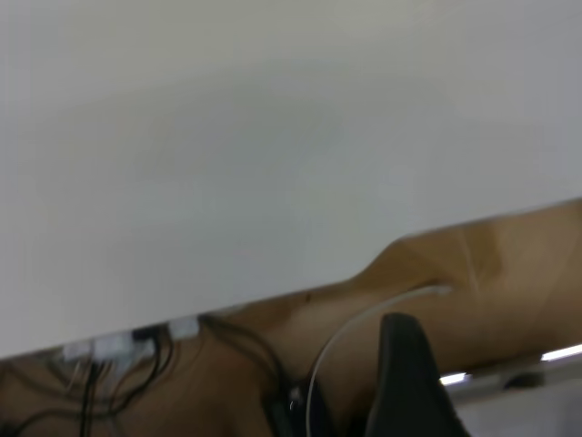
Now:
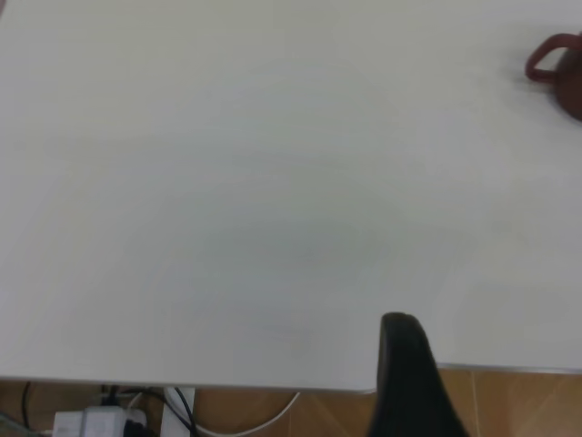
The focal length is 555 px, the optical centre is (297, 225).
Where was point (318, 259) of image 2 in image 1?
[267, 157]
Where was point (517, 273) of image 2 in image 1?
[477, 117]
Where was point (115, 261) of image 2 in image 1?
[49, 216]
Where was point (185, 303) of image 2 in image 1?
[140, 241]
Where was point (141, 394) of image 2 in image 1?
hidden
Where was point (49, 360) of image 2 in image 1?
[18, 335]
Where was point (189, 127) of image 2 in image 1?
[81, 38]
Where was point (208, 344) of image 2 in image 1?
[176, 276]
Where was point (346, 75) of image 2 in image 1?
out of view
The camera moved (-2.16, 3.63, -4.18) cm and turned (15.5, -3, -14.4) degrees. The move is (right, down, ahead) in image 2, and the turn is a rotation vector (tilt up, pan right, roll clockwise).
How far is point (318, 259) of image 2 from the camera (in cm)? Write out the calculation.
In image 1: (267, 157)
Lens distortion: small
Without the rotation = (267, 157) rotated by (-15.5, 3, 14.4) degrees = (295, 305)
Shift in y = 305 - 259 = 46 px
Pixels from centre = 305 - 225 = 80 px
Depth = (focal length · move down - pixels from centre · move ahead) / shift = (555 · 3.63 - 80 · (-4.18)) / 46 = (2014.65 - (-334.4)) / 46 = 2349.05 / 46 = 51.1 cm
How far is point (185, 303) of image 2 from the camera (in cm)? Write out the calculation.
In image 1: (140, 241)
Lens distortion: small
Without the rotation = (140, 241) rotated by (-15.5, 3, 14.4) degrees = (148, 356)
Shift in y = 356 - 303 = 53 px
Pixels from centre = 356 - 225 = 131 px
Depth = (focal length · move down - pixels from centre · move ahead) / shift = (555 · 3.63 - 131 · (-4.18)) / 53 = (2014.65 - (-547.58)) / 53 = 2562.23 / 53 = 48.3 cm
